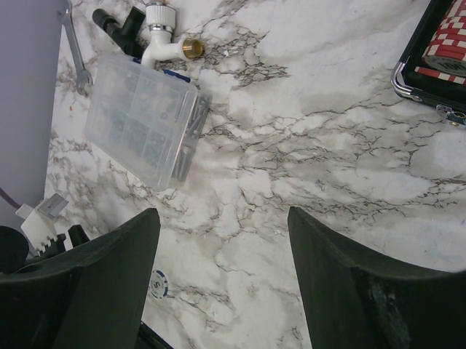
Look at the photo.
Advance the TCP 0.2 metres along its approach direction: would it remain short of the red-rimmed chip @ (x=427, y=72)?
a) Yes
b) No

b)

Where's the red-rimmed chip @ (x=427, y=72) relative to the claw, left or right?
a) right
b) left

a)

